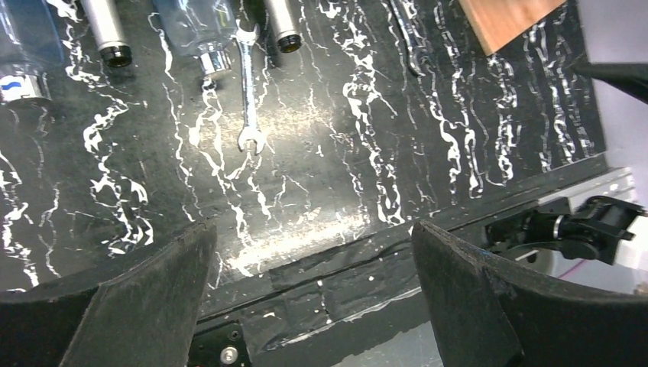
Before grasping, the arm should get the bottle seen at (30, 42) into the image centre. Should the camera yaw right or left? Left
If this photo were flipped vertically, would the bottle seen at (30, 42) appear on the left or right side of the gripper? Left
